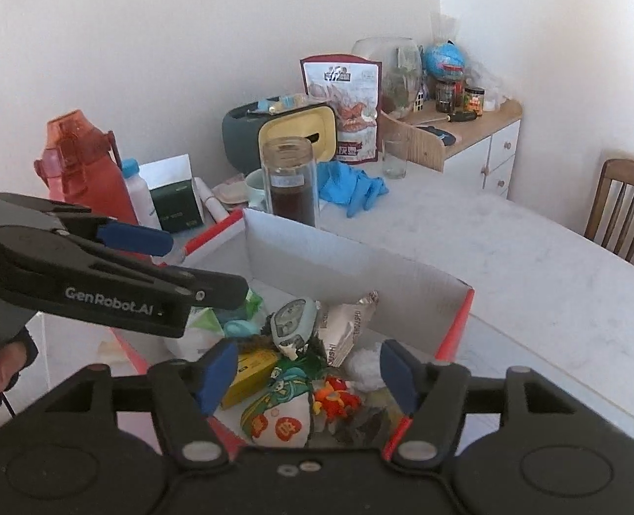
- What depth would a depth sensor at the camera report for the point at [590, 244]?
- 496 mm.
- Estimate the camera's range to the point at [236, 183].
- 644 mm.
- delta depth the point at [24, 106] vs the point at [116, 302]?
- 309 mm.
